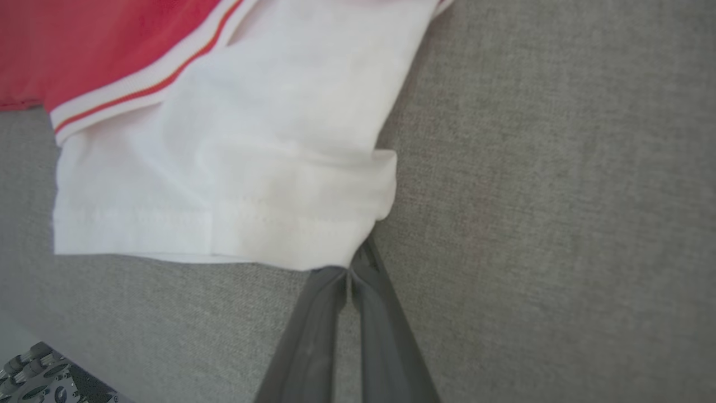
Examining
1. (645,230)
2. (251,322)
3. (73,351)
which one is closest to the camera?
(645,230)

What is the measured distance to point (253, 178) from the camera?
3.36 inches

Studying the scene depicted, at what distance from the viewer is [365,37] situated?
0.079 m

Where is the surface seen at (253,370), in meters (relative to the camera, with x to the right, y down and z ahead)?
(-0.038, 0.064, 0.101)

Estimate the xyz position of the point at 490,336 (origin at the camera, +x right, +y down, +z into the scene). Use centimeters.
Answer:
(4.0, 4.1, 8.1)

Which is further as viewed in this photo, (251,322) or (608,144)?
(251,322)

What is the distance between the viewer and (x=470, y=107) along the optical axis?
0.281 feet

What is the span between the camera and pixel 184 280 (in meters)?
0.106

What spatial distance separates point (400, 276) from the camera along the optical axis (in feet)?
0.287

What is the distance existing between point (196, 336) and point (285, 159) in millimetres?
81

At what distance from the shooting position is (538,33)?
0.084m

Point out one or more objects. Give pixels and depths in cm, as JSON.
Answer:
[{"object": "sleeve", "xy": [224, 168], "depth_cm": 8.8}]

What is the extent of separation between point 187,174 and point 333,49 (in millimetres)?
65

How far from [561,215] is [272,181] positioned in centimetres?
8.7

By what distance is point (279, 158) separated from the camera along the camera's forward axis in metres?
0.084

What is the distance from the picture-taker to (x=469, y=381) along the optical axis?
0.265 feet

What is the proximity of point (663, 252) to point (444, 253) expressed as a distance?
2.39 inches

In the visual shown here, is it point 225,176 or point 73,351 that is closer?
point 225,176
